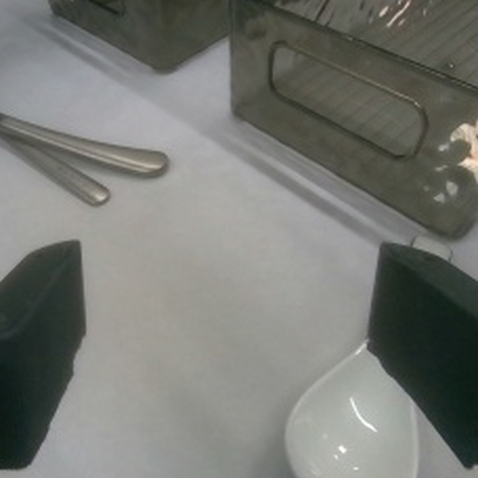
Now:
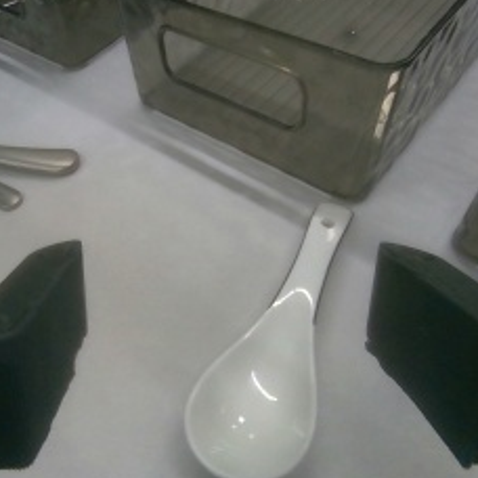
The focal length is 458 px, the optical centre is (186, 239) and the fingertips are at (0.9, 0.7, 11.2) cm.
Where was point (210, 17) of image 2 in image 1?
[334, 39]
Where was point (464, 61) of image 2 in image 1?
out of view
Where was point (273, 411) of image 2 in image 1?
[375, 445]
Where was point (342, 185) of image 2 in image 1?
[442, 221]
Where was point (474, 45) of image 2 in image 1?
out of view
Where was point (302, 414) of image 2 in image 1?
[405, 451]
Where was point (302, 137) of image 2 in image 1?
[408, 168]
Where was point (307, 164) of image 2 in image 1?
[406, 195]
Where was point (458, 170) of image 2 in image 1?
out of view
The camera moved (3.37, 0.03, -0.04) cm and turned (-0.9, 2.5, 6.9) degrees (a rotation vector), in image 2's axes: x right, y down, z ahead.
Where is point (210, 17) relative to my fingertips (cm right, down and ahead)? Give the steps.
Match in image 1: (334, 39)
Lens distortion: small
Corrected for the turn = (334, 39) rotated by (0.9, -2.5, -6.9) degrees = (288, 18)
Disparity in x = 288 - 210 = 78 px
Pixels from centre = 288 - 186 = 102 px
Depth = (focal length · move right - pixels from centre · move ahead) / disparity = (458 · 3.37 - 102 · (-0.04)) / 78 = (1543.46 - (-4.08)) / 78 = 1547.54 / 78 = 19.8 cm
Right of the camera = (x - centre x) · depth / focal length = (210 - 186) · 19.8 / 458 = 1.0 cm
Down from the camera = (y - centre y) · depth / focal length = (17 - 239) · 19.8 / 458 = -9.6 cm
From the fingertips = (right, down, depth) - fingertips = (1.0, -9.6, 19.8) - (0.9, 0.7, 11.2) = (0.1, -10.3, 8.6) cm
Would the fingertips close on that exact spot? no
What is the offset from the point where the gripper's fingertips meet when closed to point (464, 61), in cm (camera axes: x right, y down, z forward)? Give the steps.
Match in image 1: out of view, so can't triangulate
Estimated depth ≈ 24.3 cm
Right of the camera ≈ 15.0 cm
Down from the camera ≈ -9.5 cm
From the fingertips = (right, down, depth) - fingertips = (15.0, -9.5, 24.3) - (0.9, 0.7, 11.2) = (14.1, -10.2, 13.1) cm
Would the fingertips close on that exact spot? no
